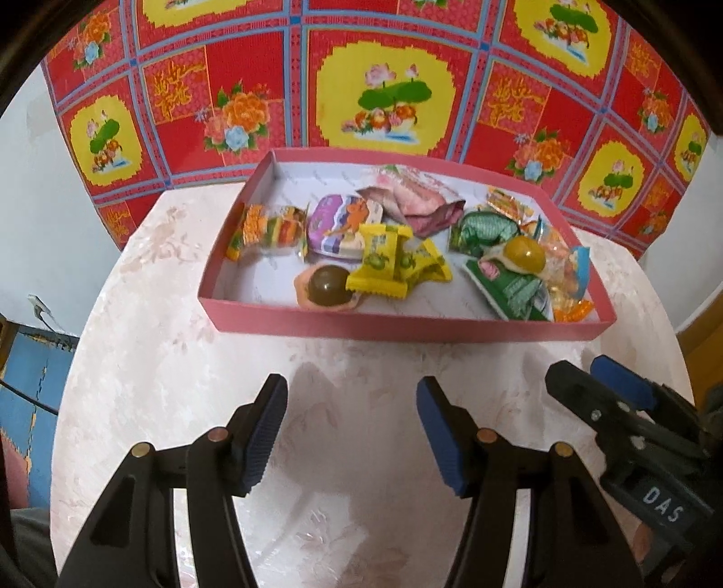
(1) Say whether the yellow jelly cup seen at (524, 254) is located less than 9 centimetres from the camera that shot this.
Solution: no
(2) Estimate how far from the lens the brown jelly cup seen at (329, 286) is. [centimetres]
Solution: 15.3
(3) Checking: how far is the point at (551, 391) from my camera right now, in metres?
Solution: 0.105
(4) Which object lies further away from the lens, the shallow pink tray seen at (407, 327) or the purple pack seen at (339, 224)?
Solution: purple pack
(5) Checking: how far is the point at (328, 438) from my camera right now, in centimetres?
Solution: 12.2
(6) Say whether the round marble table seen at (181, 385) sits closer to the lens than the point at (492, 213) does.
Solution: yes
